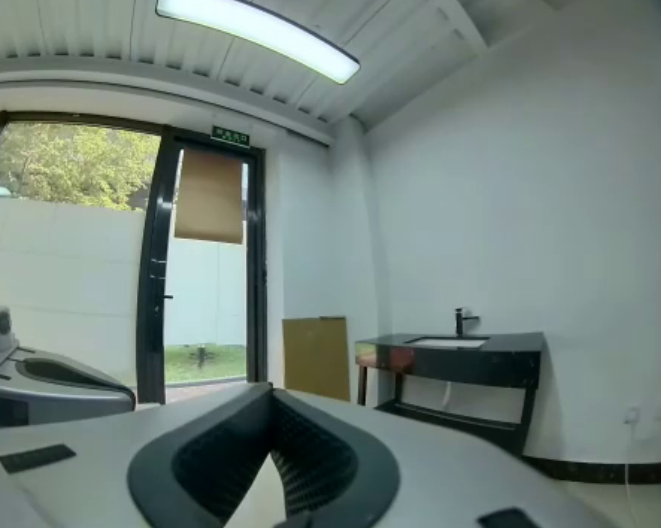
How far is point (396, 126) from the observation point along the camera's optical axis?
6.315ft

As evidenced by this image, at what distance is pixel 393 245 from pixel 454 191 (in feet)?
2.057

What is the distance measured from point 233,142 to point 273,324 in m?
1.535

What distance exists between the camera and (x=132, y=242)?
48.16 inches

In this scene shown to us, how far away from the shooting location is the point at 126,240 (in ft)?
3.919

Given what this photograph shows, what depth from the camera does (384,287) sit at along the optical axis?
1.869 meters

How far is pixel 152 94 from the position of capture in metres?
1.151

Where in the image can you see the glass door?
(154, 278)

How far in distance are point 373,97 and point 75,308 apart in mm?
3011

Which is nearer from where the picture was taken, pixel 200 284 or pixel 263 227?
pixel 200 284

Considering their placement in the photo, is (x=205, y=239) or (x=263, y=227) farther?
(x=263, y=227)

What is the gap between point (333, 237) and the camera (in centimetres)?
207.6

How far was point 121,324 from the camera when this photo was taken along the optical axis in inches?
42.91

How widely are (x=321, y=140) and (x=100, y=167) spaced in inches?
81.18

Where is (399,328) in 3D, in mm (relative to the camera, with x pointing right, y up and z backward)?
(564, -513, -1810)

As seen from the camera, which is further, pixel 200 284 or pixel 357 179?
pixel 357 179

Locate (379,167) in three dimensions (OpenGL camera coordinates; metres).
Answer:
(0.481, 0.887, -2.067)

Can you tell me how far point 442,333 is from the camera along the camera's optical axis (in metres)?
1.554
